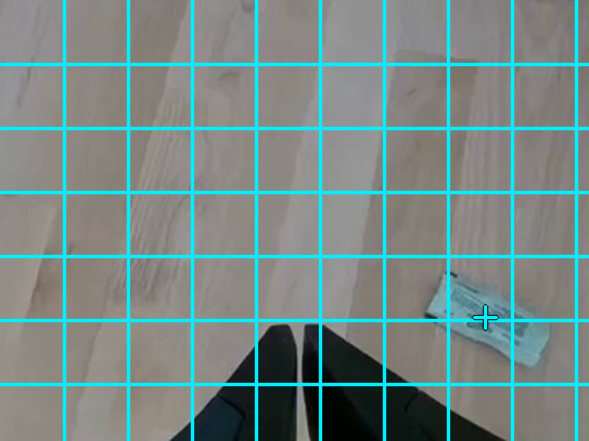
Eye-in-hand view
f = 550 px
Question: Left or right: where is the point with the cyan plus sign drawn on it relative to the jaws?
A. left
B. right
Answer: B

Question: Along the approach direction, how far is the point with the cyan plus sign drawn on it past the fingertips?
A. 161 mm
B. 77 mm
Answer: A

